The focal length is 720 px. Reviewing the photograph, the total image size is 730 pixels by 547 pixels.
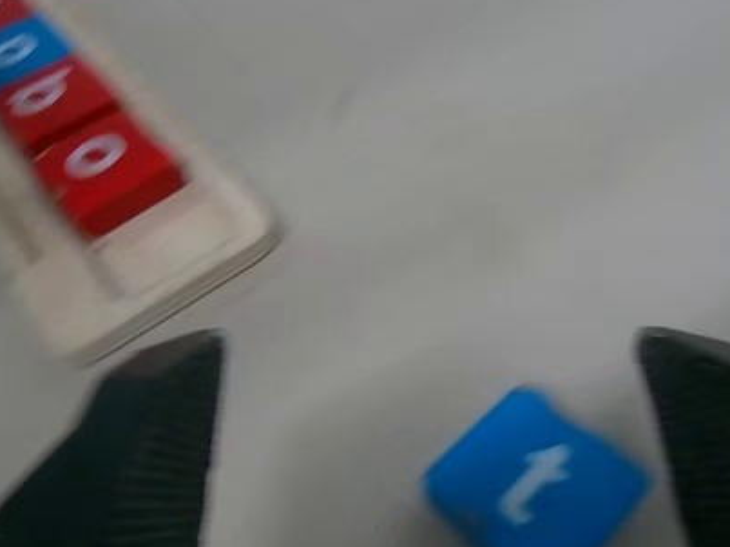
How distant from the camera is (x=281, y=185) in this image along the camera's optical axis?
19.4 cm

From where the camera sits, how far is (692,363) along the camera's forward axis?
0.09 metres

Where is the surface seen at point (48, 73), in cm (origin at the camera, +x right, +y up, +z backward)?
(-9.6, 6.1, -21.6)

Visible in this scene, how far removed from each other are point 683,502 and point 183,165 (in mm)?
154

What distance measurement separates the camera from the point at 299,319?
0.17 meters

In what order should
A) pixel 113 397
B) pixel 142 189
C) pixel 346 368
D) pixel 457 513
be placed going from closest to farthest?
pixel 113 397, pixel 457 513, pixel 346 368, pixel 142 189

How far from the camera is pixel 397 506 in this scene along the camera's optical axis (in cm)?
13.3

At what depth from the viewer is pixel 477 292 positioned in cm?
16.3

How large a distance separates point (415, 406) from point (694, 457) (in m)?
0.07

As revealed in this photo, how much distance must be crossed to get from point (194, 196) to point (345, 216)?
1.64 inches

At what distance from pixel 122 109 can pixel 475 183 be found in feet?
0.35

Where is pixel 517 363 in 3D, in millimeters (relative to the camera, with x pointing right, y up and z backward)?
(32, -19, -150)

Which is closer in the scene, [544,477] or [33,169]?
[544,477]

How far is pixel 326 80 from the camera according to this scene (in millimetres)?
219

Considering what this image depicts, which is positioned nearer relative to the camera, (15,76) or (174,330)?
(174,330)

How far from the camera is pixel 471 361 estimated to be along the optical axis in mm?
152

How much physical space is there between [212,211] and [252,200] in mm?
11

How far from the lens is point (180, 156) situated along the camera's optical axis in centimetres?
20.1

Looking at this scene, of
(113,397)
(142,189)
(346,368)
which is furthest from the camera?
(142,189)

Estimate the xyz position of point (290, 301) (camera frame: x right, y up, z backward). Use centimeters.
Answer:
(-1.8, -0.7, -16.9)

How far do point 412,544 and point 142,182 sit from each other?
0.11m

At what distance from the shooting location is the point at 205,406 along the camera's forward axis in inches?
3.66
